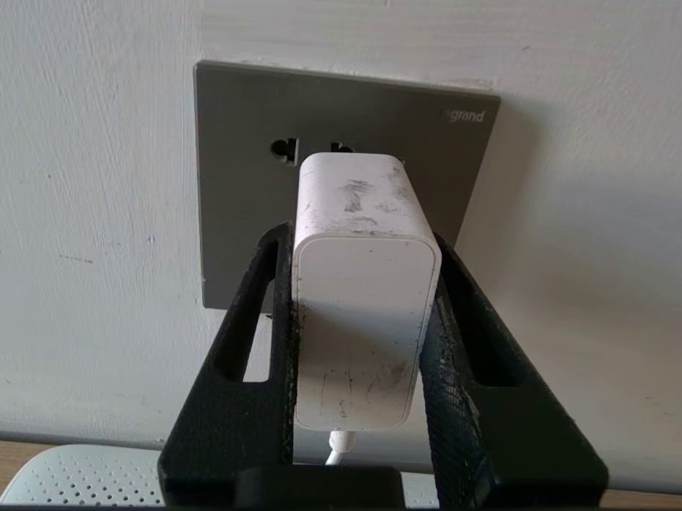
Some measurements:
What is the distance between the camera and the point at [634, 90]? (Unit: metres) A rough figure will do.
Estimated at 0.15 metres.
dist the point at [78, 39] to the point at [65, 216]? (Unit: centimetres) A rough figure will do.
Roughly 6 centimetres.
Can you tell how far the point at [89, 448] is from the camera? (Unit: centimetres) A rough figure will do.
Around 21 centimetres.
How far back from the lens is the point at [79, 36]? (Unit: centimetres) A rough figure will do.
It's roughly 14 centimetres from the lens.
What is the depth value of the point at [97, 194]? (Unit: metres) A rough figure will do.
Estimated at 0.16 metres.
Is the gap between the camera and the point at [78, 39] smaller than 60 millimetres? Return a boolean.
False
